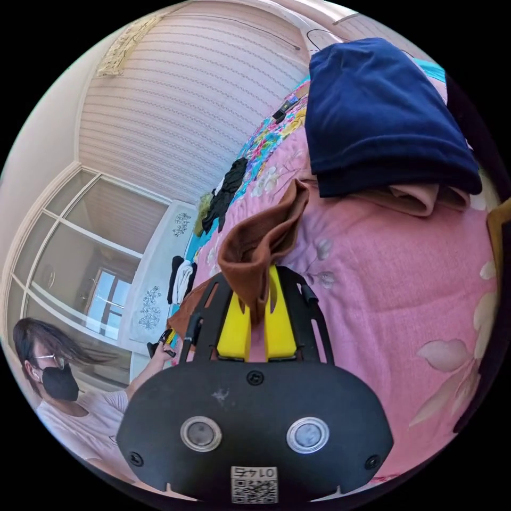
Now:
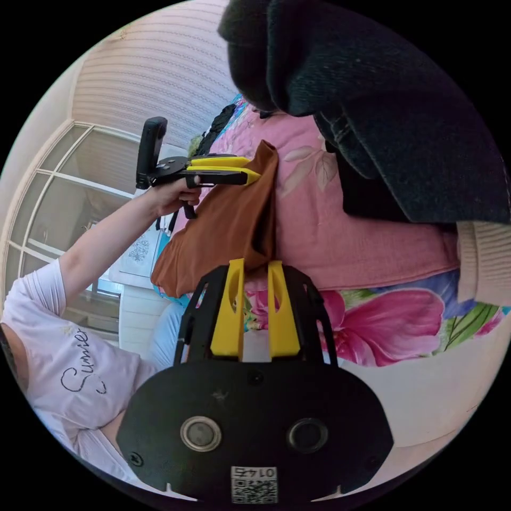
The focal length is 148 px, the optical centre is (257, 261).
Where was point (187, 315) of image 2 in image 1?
on the gripper
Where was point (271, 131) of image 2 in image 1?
[374, 249]
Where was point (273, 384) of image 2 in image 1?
on the gripper
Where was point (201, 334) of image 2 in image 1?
on the gripper
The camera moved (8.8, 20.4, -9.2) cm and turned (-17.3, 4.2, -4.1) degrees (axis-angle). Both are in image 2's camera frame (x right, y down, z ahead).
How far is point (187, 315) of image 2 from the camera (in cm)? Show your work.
Match in image 1: it moves with the camera, so can't triangulate
Depth by eye ≈ 7.4 cm
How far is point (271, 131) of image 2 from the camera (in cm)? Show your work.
Match in image 1: (374, 249)
Lens distortion: too large to triangulate
Depth by eye ≈ 21.9 cm
